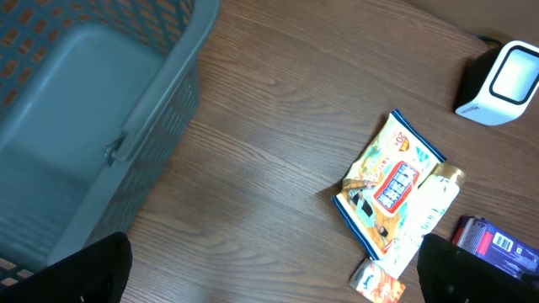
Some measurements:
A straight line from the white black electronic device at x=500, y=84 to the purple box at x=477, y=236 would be 25.4 cm long.
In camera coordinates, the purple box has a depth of 44.7 cm.
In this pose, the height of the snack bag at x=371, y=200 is 5.1 cm.
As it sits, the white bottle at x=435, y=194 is 5.4 cm tall.
